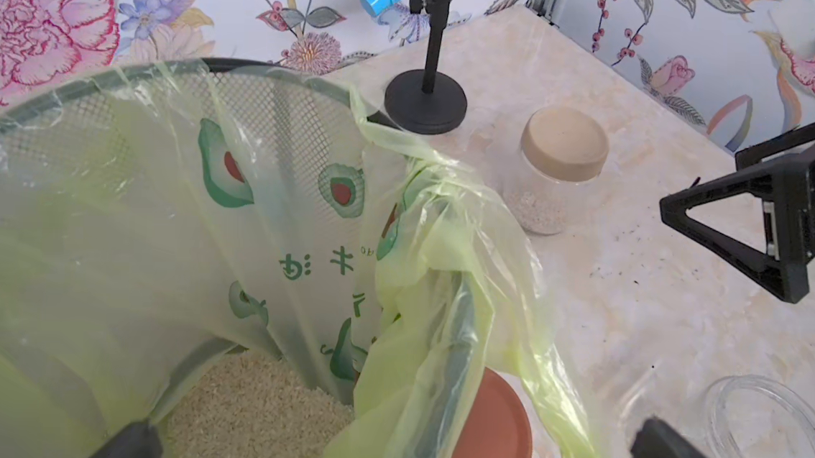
Measure the width of the beige lid at (x=565, y=146) from the image. Use inches.
~3.2 in.
Please estimate how far the black stand at (x=427, y=101) lies from the beige lid at (x=565, y=146). Use inches.
~8.9 in.
